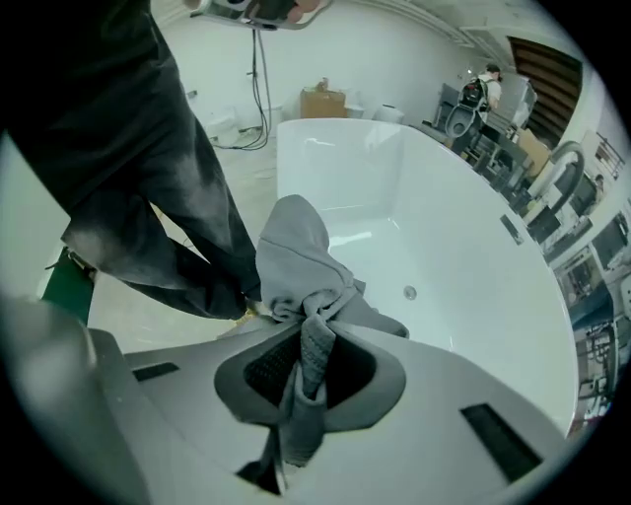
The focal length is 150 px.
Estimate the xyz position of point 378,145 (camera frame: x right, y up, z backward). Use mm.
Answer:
(325, 539, -647)

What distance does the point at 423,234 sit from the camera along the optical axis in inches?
25.70

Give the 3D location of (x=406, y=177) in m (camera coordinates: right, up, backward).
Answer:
(0.502, 0.397, -0.697)

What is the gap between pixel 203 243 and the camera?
35.7cm

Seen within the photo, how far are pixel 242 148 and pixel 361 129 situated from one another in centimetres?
215.9

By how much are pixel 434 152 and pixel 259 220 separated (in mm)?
1140

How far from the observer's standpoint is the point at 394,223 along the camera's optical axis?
847mm

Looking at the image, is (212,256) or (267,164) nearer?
(212,256)

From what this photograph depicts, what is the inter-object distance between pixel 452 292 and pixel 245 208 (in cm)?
144.5

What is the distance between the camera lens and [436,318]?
1.771 ft

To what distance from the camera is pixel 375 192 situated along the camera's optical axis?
79.1cm

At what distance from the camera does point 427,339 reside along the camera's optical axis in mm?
496

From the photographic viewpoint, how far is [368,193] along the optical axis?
2.593 ft

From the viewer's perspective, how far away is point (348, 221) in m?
0.846

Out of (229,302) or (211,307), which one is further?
(229,302)

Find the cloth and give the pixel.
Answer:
(295, 247)

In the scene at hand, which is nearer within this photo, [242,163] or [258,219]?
[258,219]

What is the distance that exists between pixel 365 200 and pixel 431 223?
1.225 ft
